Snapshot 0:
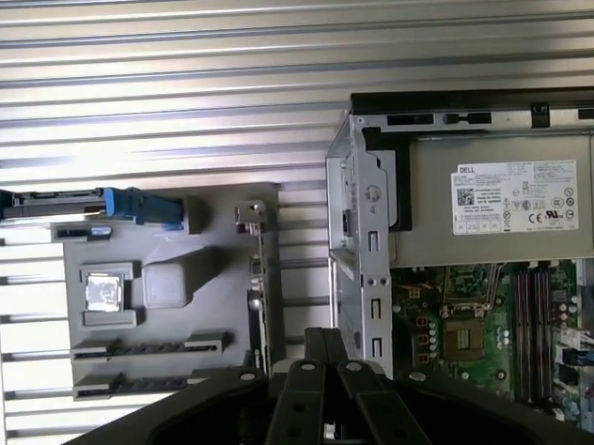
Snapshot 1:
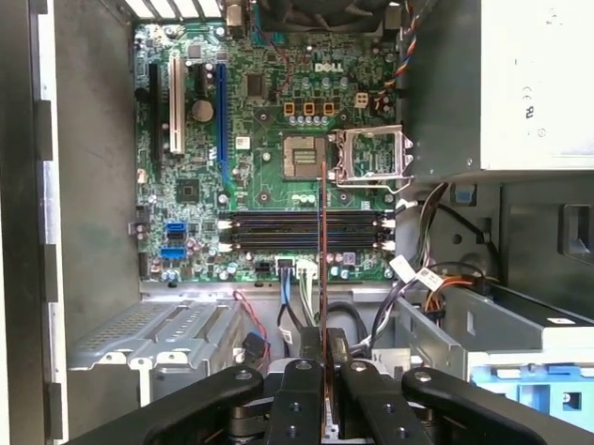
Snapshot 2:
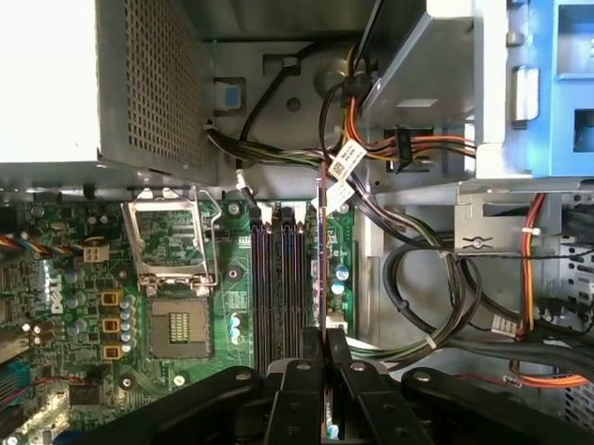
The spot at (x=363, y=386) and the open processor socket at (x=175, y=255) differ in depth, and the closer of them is the spot at (x=363, y=386).
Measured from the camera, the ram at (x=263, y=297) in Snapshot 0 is 304 millimeters away.
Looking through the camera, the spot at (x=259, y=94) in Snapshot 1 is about 347 millimeters away.
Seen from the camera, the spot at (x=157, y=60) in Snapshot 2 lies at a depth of 151 millimeters.
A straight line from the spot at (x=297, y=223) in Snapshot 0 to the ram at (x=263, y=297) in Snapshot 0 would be 100 millimeters long.
